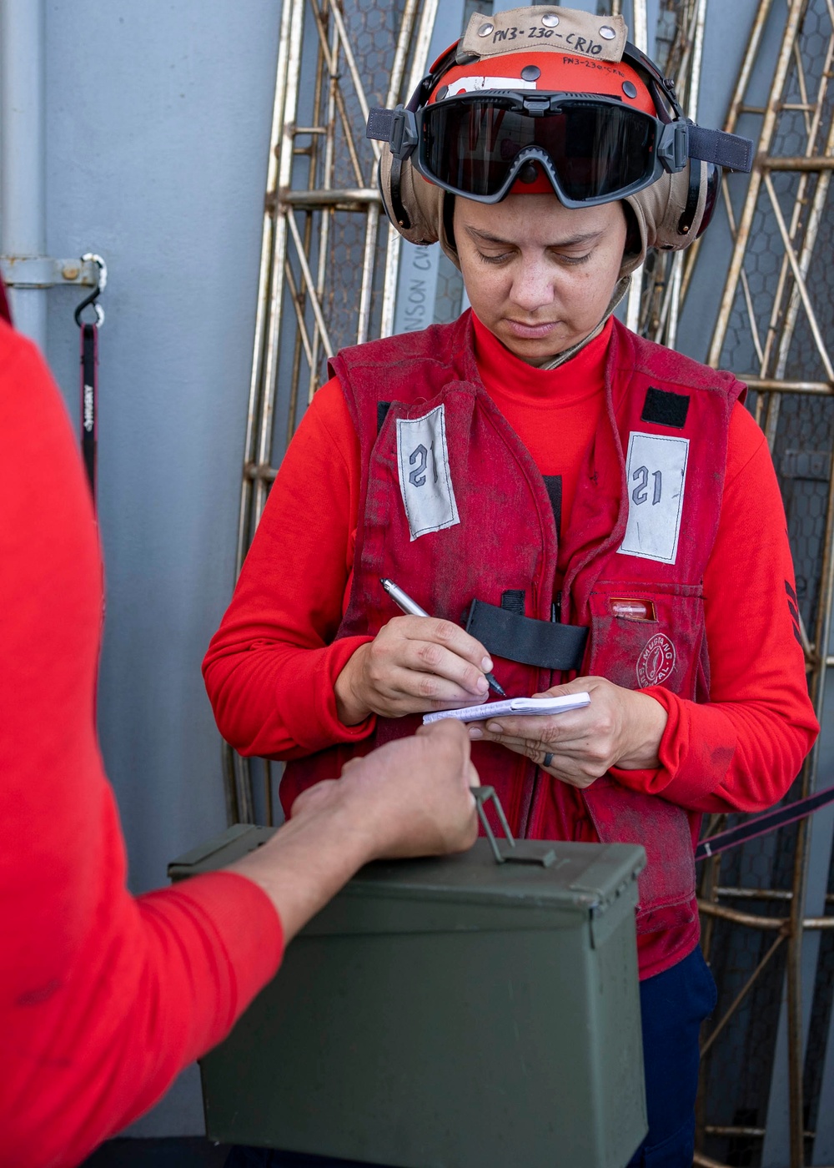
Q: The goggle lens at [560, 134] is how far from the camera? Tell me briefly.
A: Looks like 4.2 feet.
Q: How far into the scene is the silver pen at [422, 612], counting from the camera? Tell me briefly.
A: About 4.3 feet from the camera.
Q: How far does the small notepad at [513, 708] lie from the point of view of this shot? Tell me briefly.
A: That's 4.1 feet.
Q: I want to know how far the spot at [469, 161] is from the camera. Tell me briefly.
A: I'd estimate 4.3 feet.
